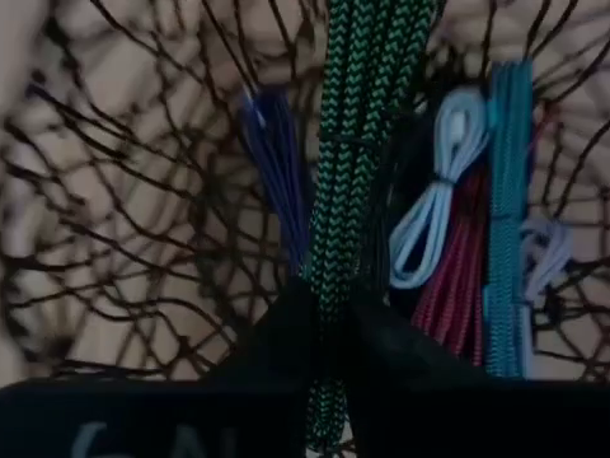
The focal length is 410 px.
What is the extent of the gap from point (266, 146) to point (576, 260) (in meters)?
0.19

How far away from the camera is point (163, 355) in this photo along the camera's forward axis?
24.7cm

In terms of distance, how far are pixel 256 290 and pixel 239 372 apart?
0.20 meters

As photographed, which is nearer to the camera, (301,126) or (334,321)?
(334,321)

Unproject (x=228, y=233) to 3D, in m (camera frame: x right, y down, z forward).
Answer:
(-0.047, 0.003, 0.251)

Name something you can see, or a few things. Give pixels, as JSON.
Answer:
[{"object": "USB-C Cables", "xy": [479, 255]}, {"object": "green braided cable", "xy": [351, 152]}]

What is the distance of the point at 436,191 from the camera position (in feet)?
0.71

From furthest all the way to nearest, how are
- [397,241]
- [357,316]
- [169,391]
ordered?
1. [397,241]
2. [357,316]
3. [169,391]

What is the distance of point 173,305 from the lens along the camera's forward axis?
24.8cm

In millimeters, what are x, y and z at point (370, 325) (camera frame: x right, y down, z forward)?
(12, 18, 78)

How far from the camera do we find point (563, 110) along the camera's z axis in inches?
9.24

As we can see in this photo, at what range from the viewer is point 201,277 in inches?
9.82

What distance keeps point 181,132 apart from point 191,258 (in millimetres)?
75

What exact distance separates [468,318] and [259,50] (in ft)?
0.61

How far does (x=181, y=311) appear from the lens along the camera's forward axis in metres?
0.25

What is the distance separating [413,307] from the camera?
222 millimetres

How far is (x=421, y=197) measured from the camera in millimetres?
220

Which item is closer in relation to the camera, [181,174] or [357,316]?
[357,316]
